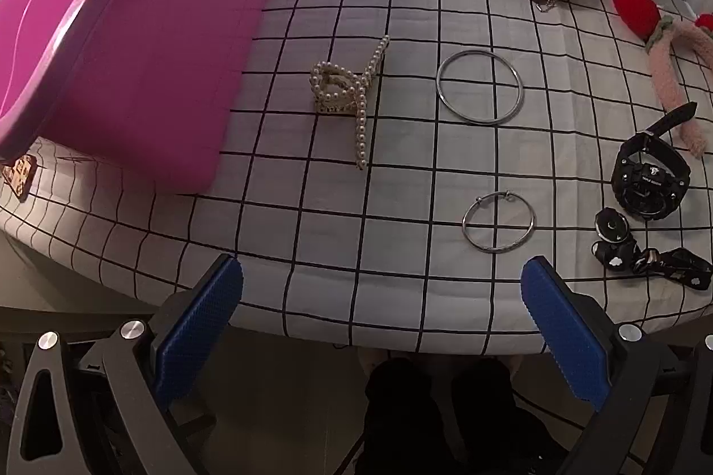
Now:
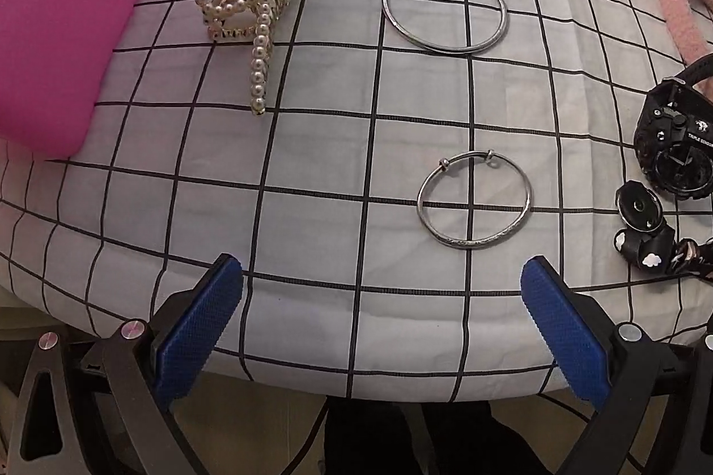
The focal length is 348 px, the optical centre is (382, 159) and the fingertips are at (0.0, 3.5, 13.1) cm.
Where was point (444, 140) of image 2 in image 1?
[479, 184]
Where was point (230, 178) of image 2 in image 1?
[342, 210]
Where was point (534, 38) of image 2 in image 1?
[541, 108]
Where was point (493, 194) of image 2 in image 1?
[509, 218]
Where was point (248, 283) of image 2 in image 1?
[355, 277]
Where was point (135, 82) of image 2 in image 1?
[254, 138]
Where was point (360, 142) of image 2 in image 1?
[427, 187]
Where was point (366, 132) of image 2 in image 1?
[430, 180]
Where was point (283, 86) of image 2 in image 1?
[373, 148]
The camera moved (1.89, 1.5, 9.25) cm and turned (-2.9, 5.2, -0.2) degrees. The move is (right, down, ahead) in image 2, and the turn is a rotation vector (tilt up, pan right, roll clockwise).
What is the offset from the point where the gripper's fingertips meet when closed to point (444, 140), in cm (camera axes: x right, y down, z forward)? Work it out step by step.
Match in image 1: (479, 184)
Lens distortion: too large to triangulate
Depth ~ 15.9 cm
Right of the camera = (x - centre x) * depth / focal length = (444 - 382) * 15.9 / 348 = 2.8 cm
Down from the camera = (y - centre y) * depth / focal length = (140 - 159) * 15.9 / 348 = -0.9 cm
Offset = (right, down, depth) - fingertips = (2.8, -0.9, 15.9) - (0.0, 3.5, 13.1) = (2.8, -4.4, 2.8) cm
Would closing now pinch that exact spot? no
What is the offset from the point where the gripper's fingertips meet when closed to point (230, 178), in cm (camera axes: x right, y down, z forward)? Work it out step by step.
Match in image 1: (342, 210)
Lens distortion: too large to triangulate
Depth ~ 15.0 cm
Right of the camera ~ -7.0 cm
Down from the camera ~ 0.9 cm
Offset = (right, down, depth) - fingertips = (-7.0, 0.9, 15.0) - (0.0, 3.5, 13.1) = (-7.0, -2.6, 1.9) cm
Would closing now pinch that exact spot? no
